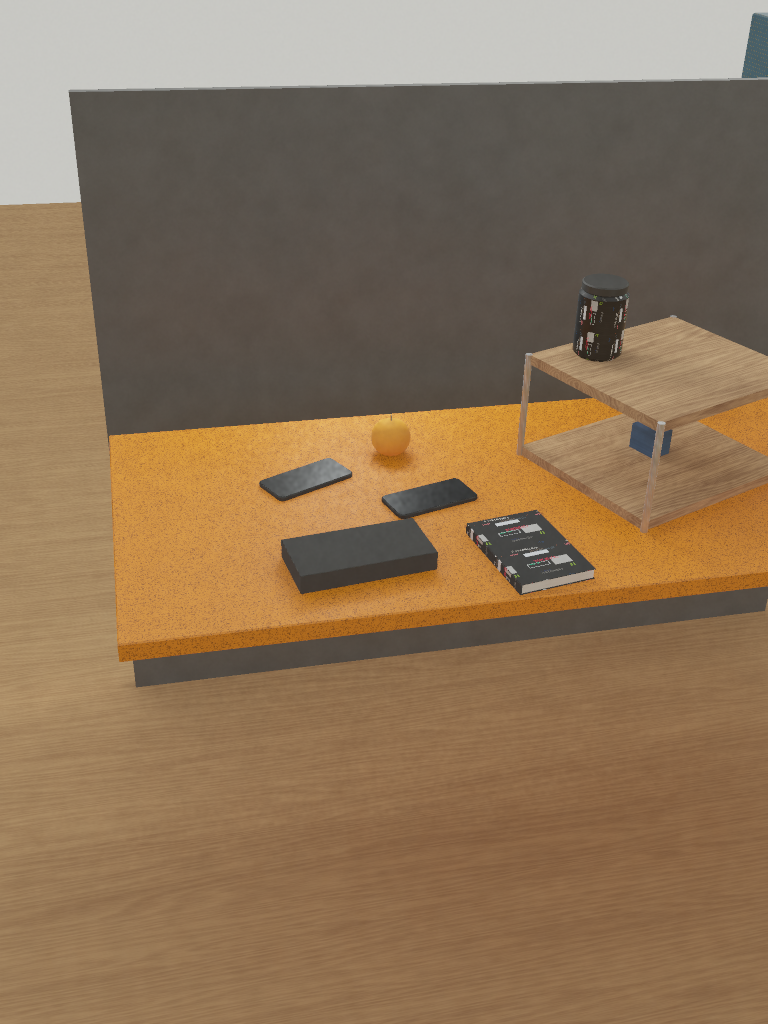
- the block at x=646, y=439 distance to camera: 1.91 m
- the point at x=725, y=135 minus the phone at x=305, y=479 depth: 0.36 m
- depth to the box at x=358, y=555: 1.61 m
- the point at x=148, y=805 depth estimate: 2.25 m
- distance from the box at x=358, y=555 to the block at x=646, y=439: 0.60 m
- viewer distance to the point at x=365, y=463: 1.91 m
- depth at the point at x=732, y=477: 1.87 m
